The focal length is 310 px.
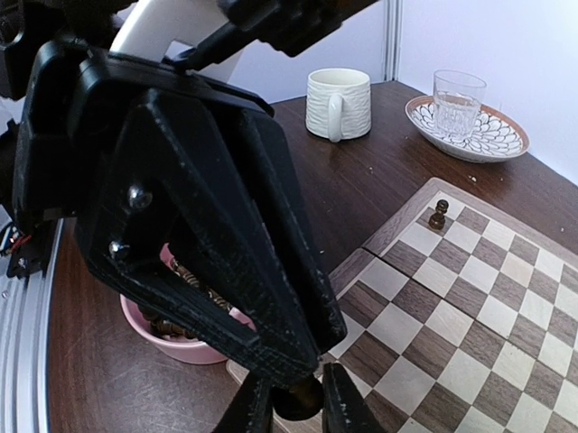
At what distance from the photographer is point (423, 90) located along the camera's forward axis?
0.638 meters

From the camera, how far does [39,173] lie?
6.1 centimetres

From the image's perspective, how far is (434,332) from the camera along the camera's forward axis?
18.9 centimetres

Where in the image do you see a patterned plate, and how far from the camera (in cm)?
(492, 135), 42.3 cm

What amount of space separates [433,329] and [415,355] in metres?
0.025

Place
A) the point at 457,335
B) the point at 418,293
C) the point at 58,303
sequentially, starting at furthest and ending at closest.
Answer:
the point at 58,303, the point at 418,293, the point at 457,335

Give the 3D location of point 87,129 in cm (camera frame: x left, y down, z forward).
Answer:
(4.9, -2.0, 5.9)

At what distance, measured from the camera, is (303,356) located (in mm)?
71

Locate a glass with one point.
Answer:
(456, 99)

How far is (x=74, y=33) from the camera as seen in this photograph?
105mm

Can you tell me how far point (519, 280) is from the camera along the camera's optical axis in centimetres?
20.9

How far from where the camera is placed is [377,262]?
0.788 ft

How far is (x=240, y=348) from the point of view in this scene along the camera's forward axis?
76 millimetres

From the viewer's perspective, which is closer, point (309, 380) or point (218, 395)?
point (309, 380)

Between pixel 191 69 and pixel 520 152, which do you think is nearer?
pixel 191 69

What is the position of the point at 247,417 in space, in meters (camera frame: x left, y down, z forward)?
(0.011, 0.049, 0.062)

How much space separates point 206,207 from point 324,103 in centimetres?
37.4

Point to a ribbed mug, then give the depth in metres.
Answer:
(339, 104), 0.378 metres

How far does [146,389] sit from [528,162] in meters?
0.566

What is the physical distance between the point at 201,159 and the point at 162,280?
42mm
